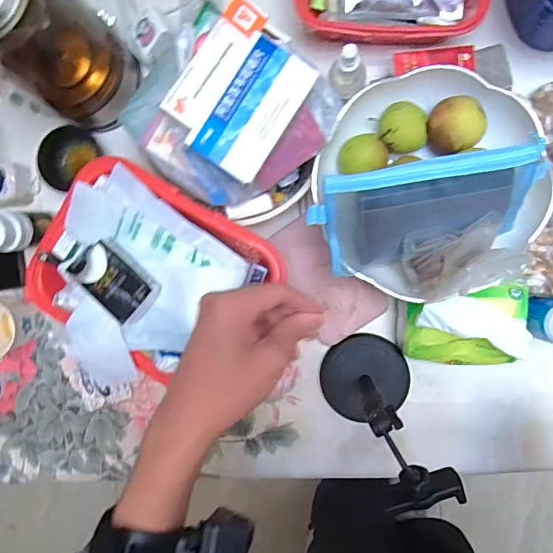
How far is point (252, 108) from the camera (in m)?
0.413
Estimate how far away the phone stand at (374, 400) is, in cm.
48.4
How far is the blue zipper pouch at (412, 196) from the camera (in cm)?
44.9
